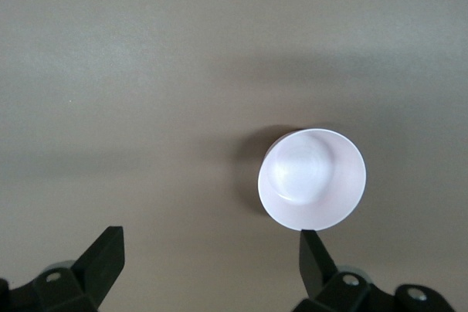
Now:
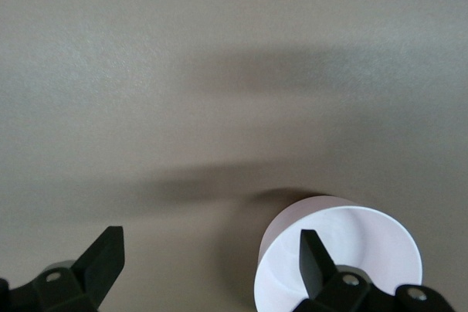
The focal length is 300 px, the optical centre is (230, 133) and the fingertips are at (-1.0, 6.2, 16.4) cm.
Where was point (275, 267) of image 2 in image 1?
[271, 178]
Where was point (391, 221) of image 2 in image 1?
[343, 139]
